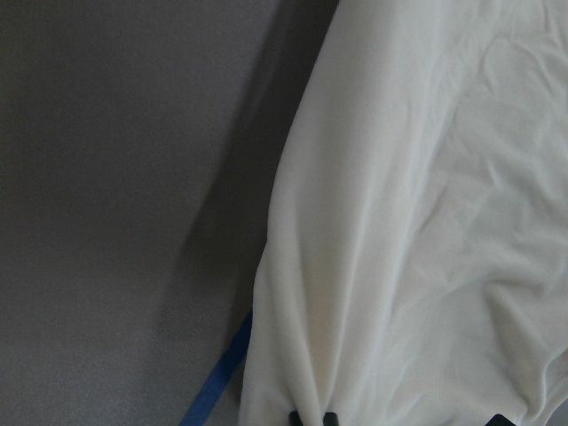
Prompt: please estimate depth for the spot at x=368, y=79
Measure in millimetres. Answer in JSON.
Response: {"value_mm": 154}

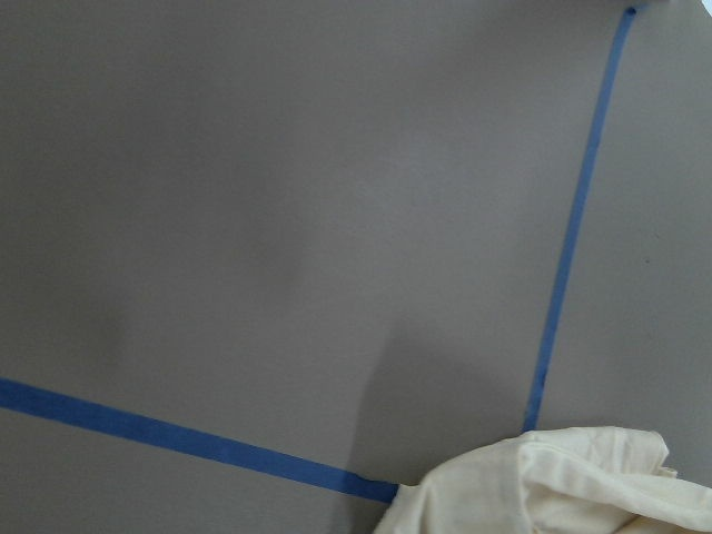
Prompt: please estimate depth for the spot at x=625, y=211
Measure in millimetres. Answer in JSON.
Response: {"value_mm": 343}

